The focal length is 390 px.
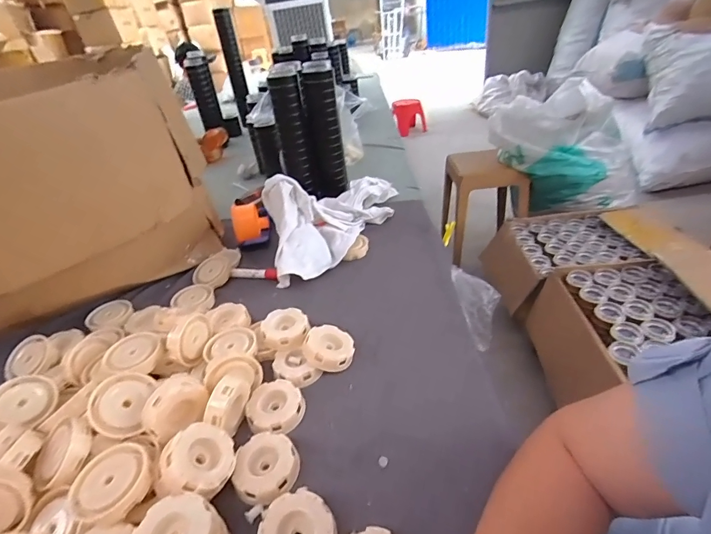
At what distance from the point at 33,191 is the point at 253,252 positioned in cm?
34.9

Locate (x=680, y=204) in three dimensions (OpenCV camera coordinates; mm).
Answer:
(1638, -318, 1948)

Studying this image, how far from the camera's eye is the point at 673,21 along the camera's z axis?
194.2cm

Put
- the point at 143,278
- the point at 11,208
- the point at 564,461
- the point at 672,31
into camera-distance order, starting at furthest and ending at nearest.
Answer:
the point at 672,31 > the point at 143,278 > the point at 11,208 > the point at 564,461

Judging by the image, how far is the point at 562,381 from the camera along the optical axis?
41.06 inches

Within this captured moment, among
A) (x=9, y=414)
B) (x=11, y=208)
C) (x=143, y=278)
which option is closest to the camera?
(x=9, y=414)

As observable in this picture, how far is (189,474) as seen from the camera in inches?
13.92

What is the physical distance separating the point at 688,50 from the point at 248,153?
2.070 metres

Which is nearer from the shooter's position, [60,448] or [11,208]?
[60,448]

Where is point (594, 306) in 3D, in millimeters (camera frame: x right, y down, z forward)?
(612, 100, 991)

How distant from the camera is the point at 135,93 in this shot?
1.907 feet

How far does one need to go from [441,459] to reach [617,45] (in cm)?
265.8

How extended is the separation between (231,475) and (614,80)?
263.7cm

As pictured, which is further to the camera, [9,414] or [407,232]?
[407,232]

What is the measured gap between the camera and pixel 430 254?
71.9 centimetres

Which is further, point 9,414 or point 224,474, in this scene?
point 9,414

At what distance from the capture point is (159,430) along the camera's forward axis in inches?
15.54

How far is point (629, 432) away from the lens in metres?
0.299

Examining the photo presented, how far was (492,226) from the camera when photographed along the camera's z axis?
1659 mm

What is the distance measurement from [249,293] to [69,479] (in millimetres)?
346

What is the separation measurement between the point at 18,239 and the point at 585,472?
686 millimetres

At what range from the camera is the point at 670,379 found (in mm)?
242

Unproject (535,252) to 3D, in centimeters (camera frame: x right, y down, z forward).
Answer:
(58.9, -4.9, 126.7)
